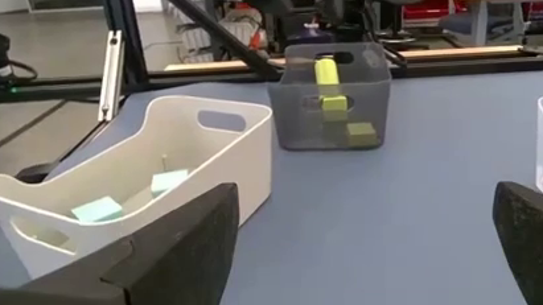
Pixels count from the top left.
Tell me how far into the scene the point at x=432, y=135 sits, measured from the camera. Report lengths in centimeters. 49 cm
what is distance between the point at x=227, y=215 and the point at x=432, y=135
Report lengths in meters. 0.45 m
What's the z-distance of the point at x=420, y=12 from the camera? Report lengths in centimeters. 375 cm
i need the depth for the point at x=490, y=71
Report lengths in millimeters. 672 mm
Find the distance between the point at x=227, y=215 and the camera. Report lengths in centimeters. 10 cm
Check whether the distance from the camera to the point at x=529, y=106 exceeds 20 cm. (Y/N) Y
